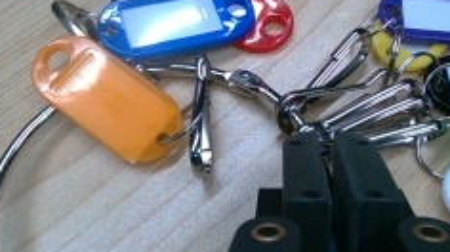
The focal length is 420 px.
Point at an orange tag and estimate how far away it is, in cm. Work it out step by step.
Position in the image: (100, 92)
Opposite edges: (84, 127), (129, 67)
Size in the image = √((129 - 84)² + (127 - 67)²) = 75 px
Physical size ≈ 2.1 cm
Distance from the camera = focal length · physical size / size in the image = 420 · 2.1 / 75 = 11.8 cm
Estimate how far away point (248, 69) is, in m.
0.130
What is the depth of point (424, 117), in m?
0.122
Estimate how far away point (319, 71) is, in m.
0.130
